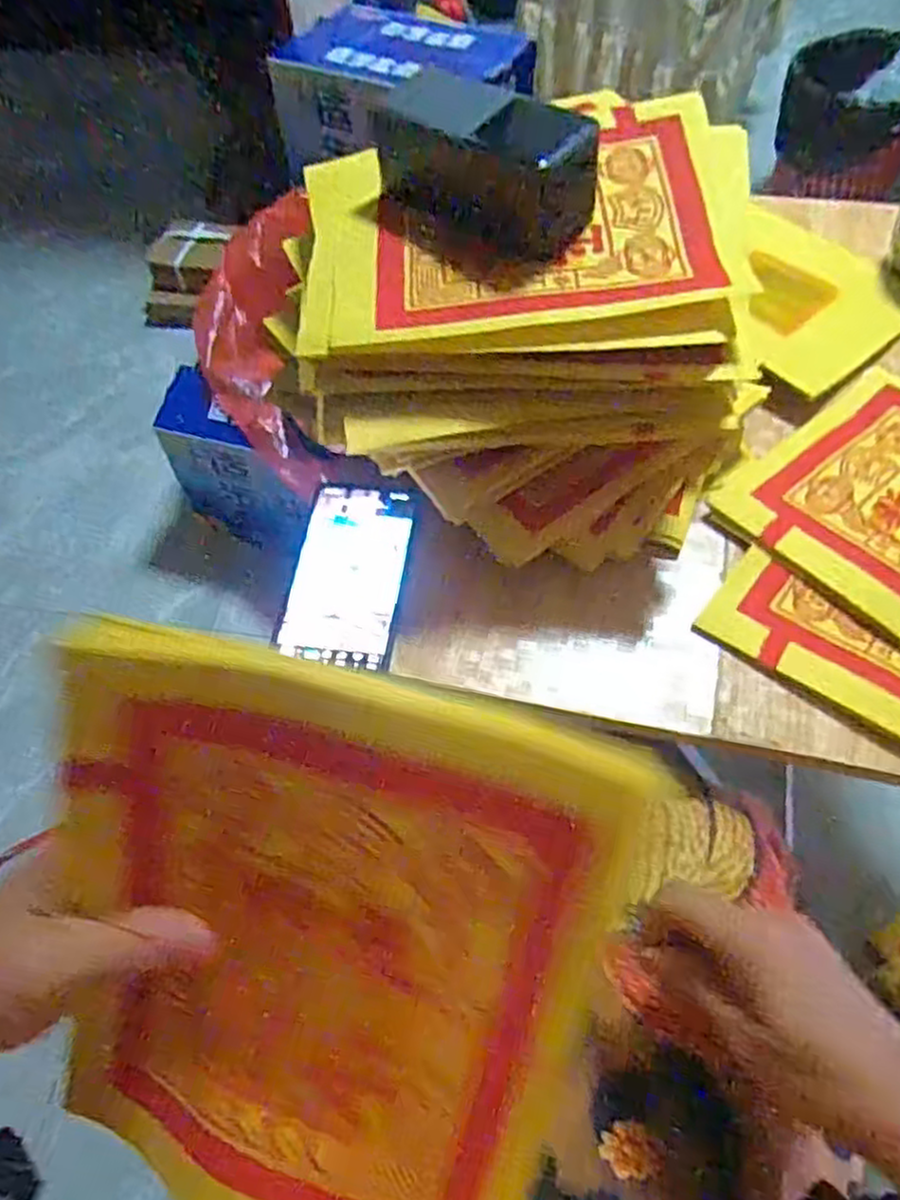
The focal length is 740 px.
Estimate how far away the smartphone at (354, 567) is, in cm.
49.6
